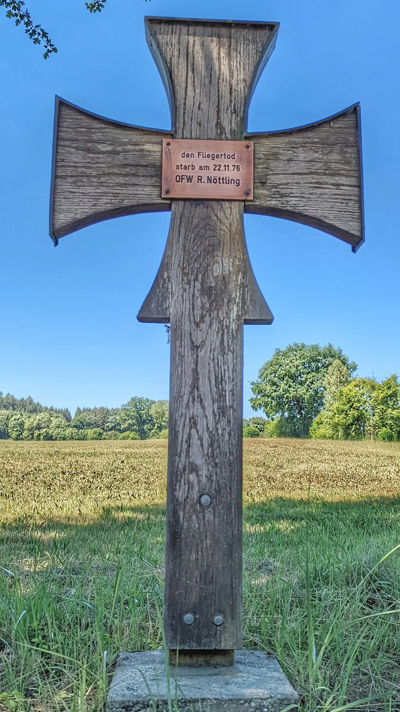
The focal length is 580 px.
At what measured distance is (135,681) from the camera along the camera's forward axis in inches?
81.4

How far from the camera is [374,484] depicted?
10.9m

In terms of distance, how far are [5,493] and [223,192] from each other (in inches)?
292

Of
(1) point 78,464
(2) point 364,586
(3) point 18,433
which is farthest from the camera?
(3) point 18,433

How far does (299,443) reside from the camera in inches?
740

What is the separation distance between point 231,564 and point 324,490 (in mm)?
8143

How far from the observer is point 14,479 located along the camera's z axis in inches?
403

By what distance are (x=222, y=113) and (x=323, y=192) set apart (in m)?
0.54

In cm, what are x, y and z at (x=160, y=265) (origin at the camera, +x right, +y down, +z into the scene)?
(-16, -37, 237)

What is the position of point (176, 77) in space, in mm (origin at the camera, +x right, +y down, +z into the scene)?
(-99, -1172, 2468)

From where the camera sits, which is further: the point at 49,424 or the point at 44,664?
the point at 49,424

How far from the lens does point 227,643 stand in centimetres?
217

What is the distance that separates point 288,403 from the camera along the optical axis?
36482mm

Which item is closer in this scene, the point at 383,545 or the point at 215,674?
the point at 215,674

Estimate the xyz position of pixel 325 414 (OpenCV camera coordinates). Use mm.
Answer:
(6449, 2988, 29307)

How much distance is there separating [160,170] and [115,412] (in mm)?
23117

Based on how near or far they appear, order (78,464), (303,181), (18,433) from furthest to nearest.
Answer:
(18,433) → (78,464) → (303,181)

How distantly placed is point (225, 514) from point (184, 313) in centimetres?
80

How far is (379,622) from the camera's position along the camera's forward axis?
283 cm

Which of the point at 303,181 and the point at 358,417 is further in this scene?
the point at 358,417

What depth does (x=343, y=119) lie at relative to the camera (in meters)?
2.59

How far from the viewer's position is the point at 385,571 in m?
3.37

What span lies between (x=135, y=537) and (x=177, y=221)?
3.46 m
